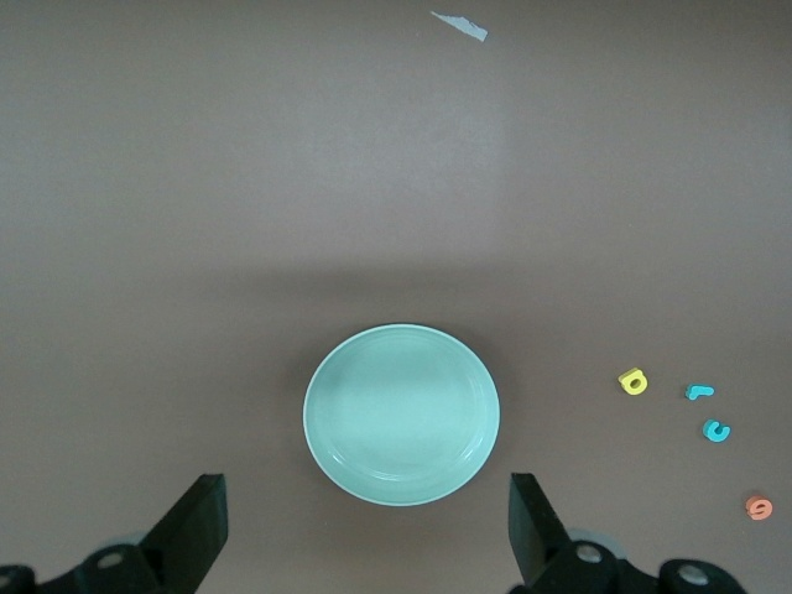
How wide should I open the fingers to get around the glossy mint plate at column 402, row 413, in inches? 7.8 inches, roughly.
